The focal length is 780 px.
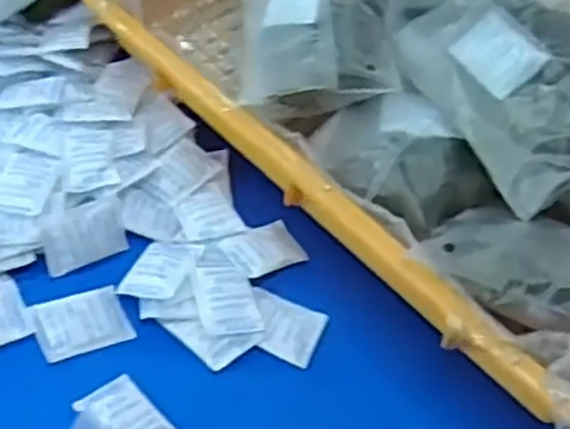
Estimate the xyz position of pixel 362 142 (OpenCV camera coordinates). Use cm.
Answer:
(4.4, -4.1, 44.6)

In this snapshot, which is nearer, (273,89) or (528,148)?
(528,148)

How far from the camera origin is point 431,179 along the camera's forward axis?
16.67 inches

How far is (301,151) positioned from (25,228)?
0.155 meters

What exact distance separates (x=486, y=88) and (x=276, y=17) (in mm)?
127

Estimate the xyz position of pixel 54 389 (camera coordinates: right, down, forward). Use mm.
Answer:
(-112, 85, 375)

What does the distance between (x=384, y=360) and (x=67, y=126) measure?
0.234m

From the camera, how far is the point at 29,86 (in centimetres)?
49.7

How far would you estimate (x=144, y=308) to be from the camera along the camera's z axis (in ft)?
1.329

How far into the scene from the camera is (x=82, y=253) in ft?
1.383

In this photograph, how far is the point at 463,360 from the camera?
40.2 centimetres

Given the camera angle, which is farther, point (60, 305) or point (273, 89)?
point (273, 89)

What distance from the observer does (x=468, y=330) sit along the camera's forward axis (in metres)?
0.372

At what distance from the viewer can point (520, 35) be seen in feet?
1.364

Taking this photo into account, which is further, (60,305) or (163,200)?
(163,200)

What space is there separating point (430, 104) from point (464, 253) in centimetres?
9.6

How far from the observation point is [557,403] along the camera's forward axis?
13.68 inches

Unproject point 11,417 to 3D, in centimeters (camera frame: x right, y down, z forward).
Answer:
(-13.0, 9.7, 36.6)

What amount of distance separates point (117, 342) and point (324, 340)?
0.354 feet

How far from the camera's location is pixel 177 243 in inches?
17.33

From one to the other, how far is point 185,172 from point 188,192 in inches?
0.58
